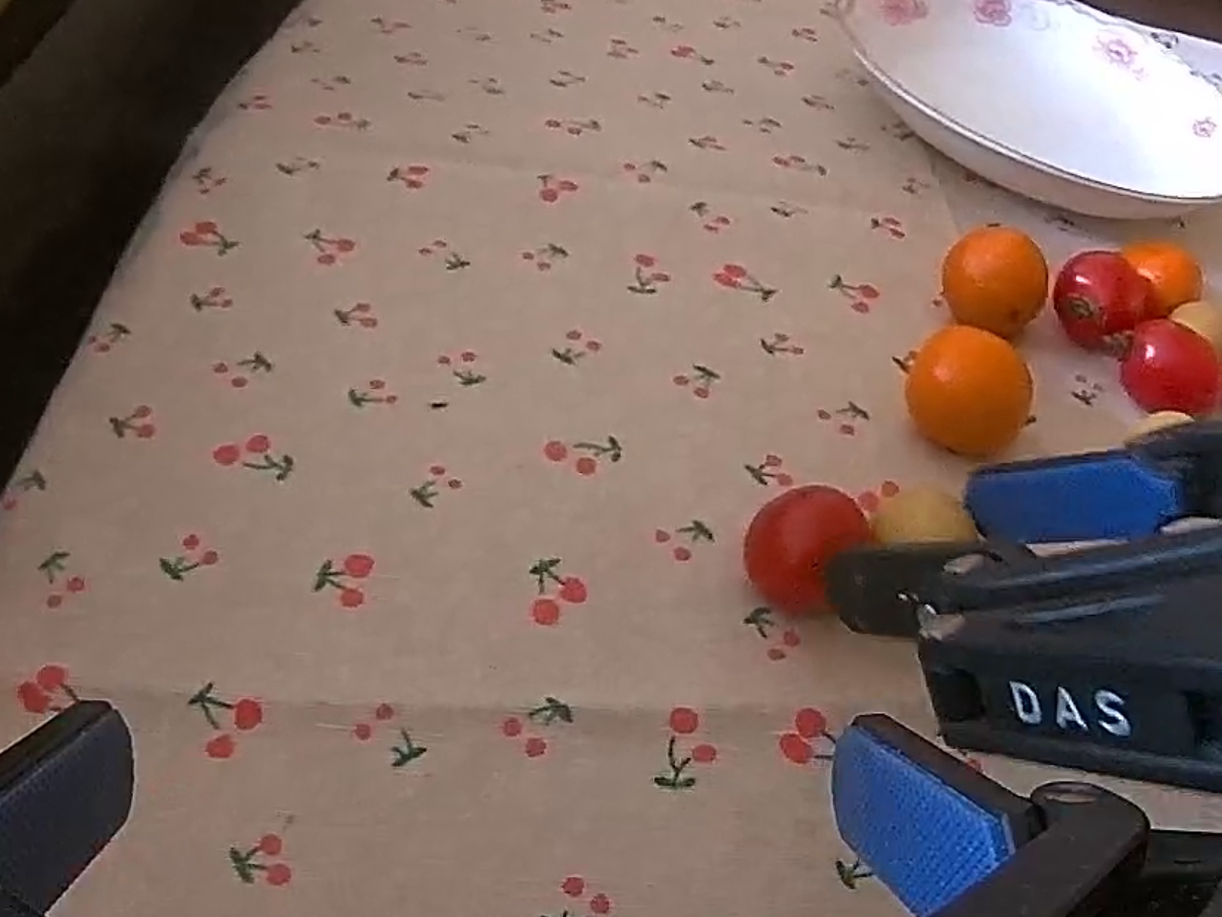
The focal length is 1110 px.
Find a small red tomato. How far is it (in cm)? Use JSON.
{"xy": [801, 527], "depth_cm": 24.0}
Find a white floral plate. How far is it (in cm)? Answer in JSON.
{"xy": [1029, 87], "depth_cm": 42.7}
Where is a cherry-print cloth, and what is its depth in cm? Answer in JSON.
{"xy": [554, 246], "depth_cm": 33.5}
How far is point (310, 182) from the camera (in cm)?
34.7
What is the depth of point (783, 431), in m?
0.290
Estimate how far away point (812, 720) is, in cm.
23.2
